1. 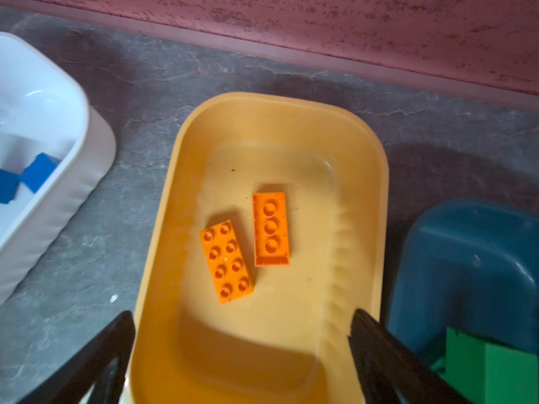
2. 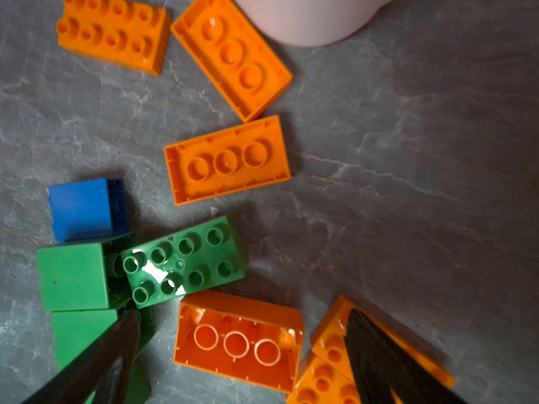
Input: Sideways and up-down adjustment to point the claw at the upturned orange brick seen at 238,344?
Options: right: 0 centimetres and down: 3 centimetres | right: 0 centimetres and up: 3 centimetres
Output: right: 0 centimetres and down: 3 centimetres
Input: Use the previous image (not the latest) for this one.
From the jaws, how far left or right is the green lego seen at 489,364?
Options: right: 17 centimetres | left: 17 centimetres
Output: right: 17 centimetres
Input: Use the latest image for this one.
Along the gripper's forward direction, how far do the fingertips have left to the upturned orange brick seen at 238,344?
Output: 1 centimetre
